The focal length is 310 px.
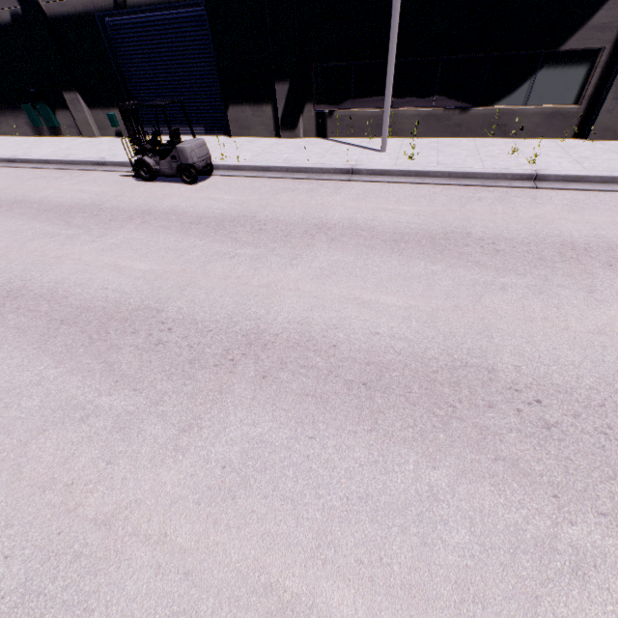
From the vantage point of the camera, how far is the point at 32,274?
6332mm

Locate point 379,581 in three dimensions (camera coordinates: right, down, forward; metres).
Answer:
(0.56, 2.15, 2.43)

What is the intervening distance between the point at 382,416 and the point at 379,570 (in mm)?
1367

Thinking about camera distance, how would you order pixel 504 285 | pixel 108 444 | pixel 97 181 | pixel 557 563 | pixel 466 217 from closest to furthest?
pixel 557 563, pixel 108 444, pixel 504 285, pixel 466 217, pixel 97 181

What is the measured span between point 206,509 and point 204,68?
1583cm

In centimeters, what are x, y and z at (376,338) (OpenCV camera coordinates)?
(96, 42, 442)

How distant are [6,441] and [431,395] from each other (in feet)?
16.2

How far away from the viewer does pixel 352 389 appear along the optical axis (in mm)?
3789

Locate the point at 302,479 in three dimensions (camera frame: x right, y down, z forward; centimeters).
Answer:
(-6, 168, 304)

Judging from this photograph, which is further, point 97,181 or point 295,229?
point 97,181

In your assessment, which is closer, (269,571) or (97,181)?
(269,571)

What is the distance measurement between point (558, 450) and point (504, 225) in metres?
5.19

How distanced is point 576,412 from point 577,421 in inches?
4.5

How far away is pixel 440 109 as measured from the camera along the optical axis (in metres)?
11.2

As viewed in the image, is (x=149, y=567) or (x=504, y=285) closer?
(x=149, y=567)

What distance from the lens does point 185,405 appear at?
12.3ft

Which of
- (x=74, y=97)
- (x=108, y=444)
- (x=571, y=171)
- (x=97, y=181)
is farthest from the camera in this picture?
(x=74, y=97)

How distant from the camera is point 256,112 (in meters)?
13.1

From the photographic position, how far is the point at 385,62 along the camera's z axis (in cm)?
1089

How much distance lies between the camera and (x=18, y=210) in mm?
9195

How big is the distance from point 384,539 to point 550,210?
26.2ft

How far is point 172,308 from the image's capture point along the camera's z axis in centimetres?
521

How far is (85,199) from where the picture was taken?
9.63 meters
